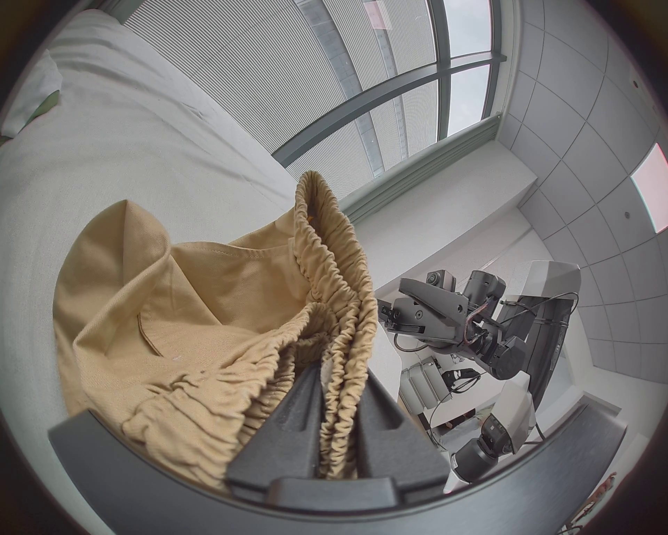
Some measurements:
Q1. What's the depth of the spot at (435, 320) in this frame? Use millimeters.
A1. 171 mm

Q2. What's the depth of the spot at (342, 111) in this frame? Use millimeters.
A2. 1010 mm

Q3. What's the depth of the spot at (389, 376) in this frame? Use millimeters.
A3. 599 mm

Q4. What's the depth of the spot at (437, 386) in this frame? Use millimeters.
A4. 1637 mm

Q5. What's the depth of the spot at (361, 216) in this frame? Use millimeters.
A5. 1918 mm

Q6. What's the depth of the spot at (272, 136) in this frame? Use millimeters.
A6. 1029 mm

